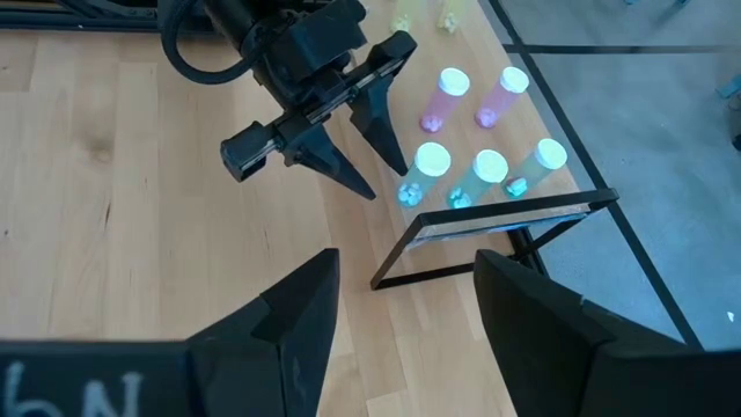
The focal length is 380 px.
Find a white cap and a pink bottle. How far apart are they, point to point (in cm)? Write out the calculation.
White cap: at (433, 156), depth ≈ 28.1 cm
Pink bottle: at (454, 82), depth ≈ 32.4 cm
Gap in the image plane ≈ 7.4 cm
Depth gap = 32.4 - 28.1 = 4.3 cm
Distance = sqrt(gap in the image plane^2 + depth gap^2) = sqrt(7.4^2 + 4.3^2) = 8.6 cm
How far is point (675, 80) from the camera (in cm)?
236.0
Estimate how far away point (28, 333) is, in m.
0.347
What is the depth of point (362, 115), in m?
0.320
